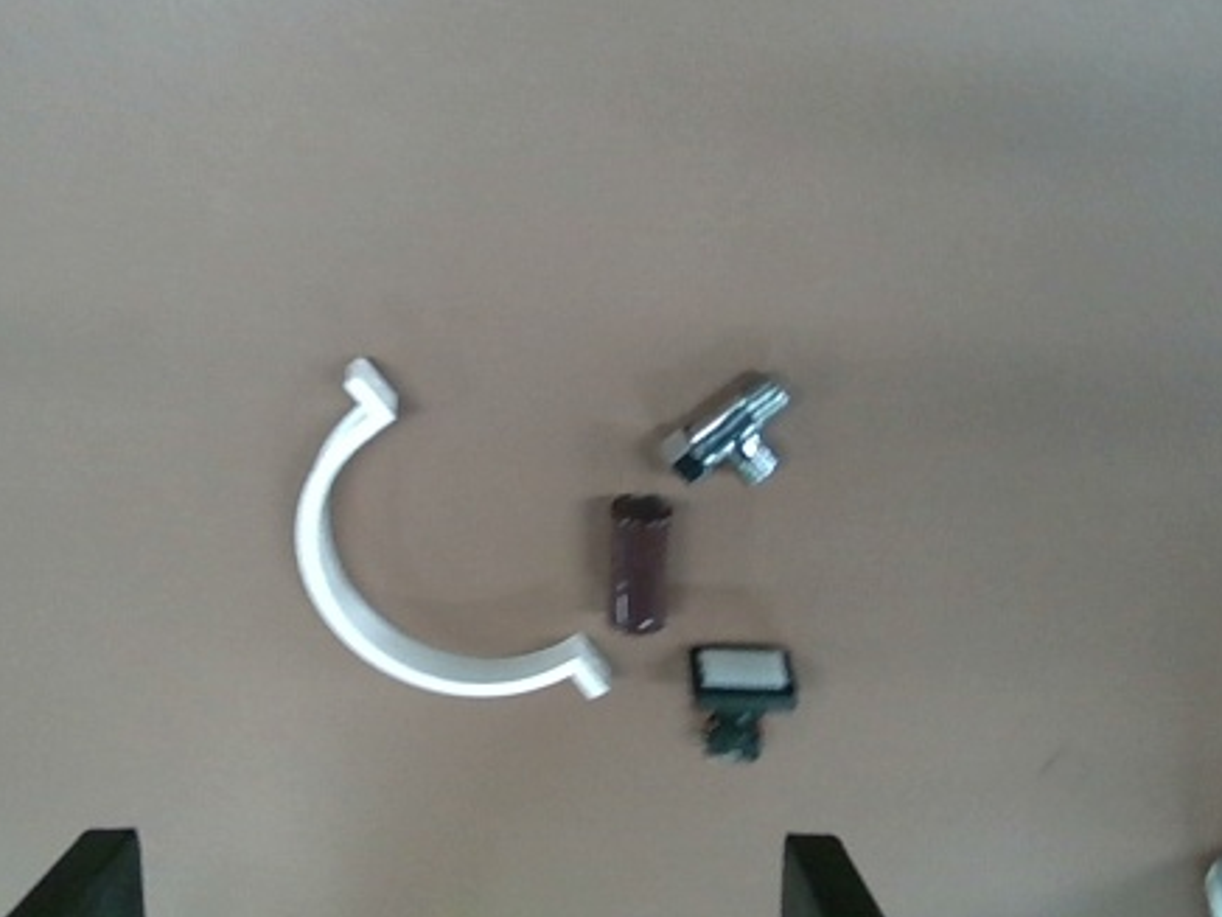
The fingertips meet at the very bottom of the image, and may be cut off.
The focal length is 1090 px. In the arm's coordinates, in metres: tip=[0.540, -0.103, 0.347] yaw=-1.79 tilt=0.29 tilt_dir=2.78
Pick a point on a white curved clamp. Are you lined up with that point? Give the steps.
White curved clamp: at (351, 604)
Spot straight below the gripper: (536, 338)
Offset right in the picture ≈ -0.094 m
Offset up in the picture ≈ -0.132 m
Picture right, in the arm's axes = (cos(yaw), sin(yaw)) = (cos(-1.79), sin(-1.79)) = (-0.217, -0.976)
Picture up, in the arm's axes = (-sin(yaw), cos(yaw)) = (0.976, -0.217)
Move = offset right × picture right + offset up × picture up = -0.094 × (-0.217, -0.976) + (-0.132) × (0.976, -0.217) = (-0.108, 0.120) m
Target = tip + move = (0.540, -0.103) + (-0.108, 0.120) = (0.432, 0.017) m
Distance to move = √((-0.108)² + 0.120²) = 0.161 m
Lined up (within 0.02 m)? 0.161 ≥ 0.02, so no
